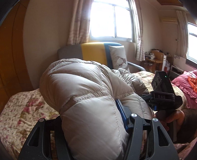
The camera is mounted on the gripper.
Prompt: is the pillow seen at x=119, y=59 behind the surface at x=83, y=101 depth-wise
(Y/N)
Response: Y

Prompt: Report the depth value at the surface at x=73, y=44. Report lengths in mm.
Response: around 1118 mm

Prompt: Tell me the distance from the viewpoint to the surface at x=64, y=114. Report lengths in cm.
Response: around 6.5 cm

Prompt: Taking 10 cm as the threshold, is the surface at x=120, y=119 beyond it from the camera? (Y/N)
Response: N

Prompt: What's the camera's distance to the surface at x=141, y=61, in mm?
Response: around 1843 mm

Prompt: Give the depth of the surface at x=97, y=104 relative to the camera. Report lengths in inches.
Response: around 2.8 in

